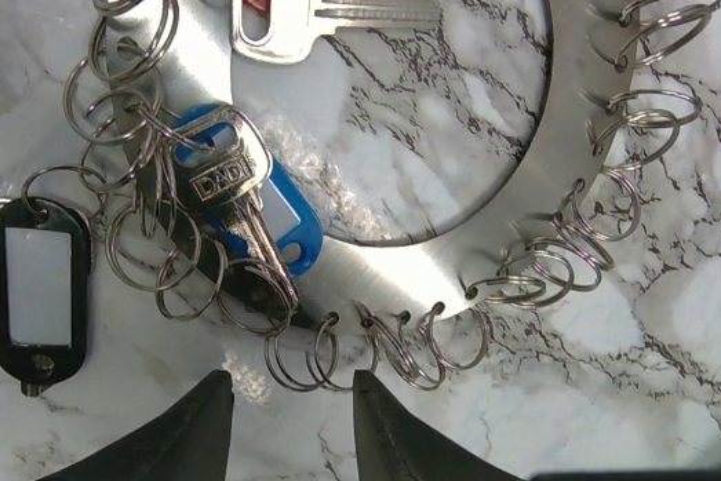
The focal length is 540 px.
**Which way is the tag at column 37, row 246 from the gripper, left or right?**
Left

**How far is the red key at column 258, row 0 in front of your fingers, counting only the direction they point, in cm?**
5 centimetres

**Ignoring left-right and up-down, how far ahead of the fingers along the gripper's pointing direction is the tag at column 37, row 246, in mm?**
14 millimetres

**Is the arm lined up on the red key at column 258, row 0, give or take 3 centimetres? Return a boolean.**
False

